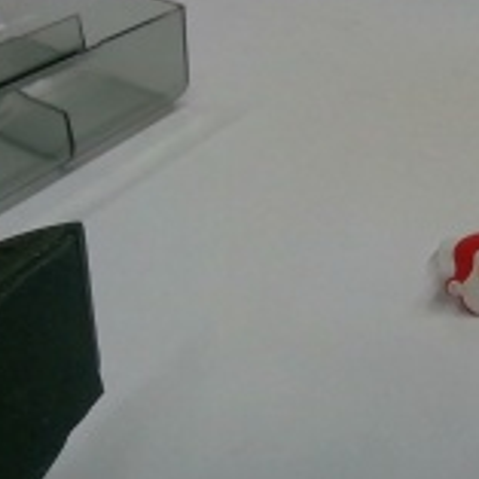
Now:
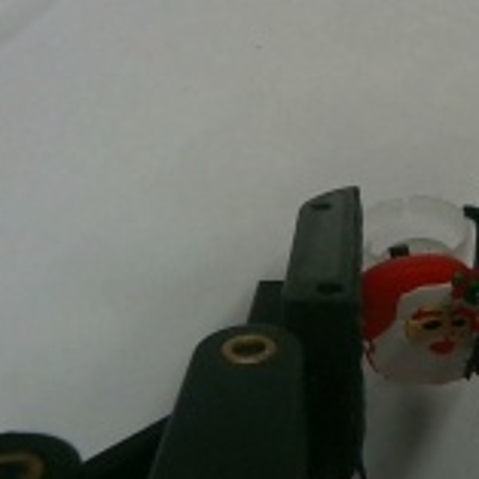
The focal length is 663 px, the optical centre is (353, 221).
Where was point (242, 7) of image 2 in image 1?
[329, 142]
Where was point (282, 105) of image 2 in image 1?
[365, 188]
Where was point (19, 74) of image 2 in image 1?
[194, 171]
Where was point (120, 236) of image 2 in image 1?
[280, 248]
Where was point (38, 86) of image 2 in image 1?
[208, 177]
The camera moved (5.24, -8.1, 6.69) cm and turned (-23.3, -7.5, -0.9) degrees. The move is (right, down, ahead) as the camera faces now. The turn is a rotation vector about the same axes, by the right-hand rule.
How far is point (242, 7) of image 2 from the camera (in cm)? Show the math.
Same point in image 1: (329, 142)
Lens distortion: small
Without the rotation = (329, 142) rotated by (23.3, 7.5, 0.9) degrees = (424, -164)
Parallax in x = 424 - 242 = 182 px
Pixels from centre = 424 - 353 = 71 px
Depth = (focal length * move right - pixels from centre * move ahead) / parallax = (663 * 5.24 - 71 * 6.69) / 182 = (3474.12 - 474.99) / 182 = 2999.13 / 182 = 16.5 cm
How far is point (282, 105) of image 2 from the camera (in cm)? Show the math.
Same point in image 1: (365, 188)
Lens distortion: small
Without the rotation = (365, 188) rotated by (23.3, 7.5, 0.9) degrees = (463, -106)
Parallax in y = -106 - 105 = -211 px
Pixels from centre = -106 - 221 = -327 px
Depth = (focal length * move down - pixels from centre * move ahead) / parallax = (663 * (-8.1) - (-327) * 6.69) / (-211) = (-5370.3 - (-2187.63)) / (-211) = -3182.67 / (-211) = 15.1 cm
